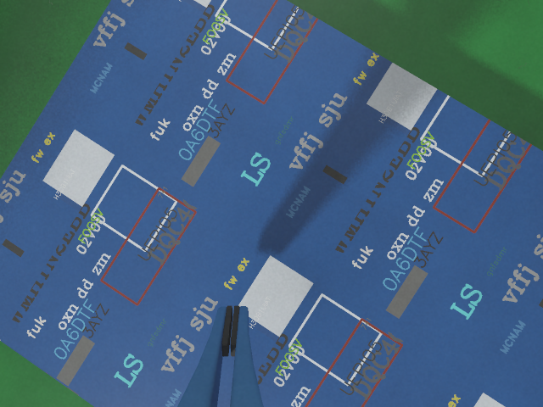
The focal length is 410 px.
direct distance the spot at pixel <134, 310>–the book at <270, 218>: 5.8cm.
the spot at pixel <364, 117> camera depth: 14.1cm.
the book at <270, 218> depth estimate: 14.3cm.
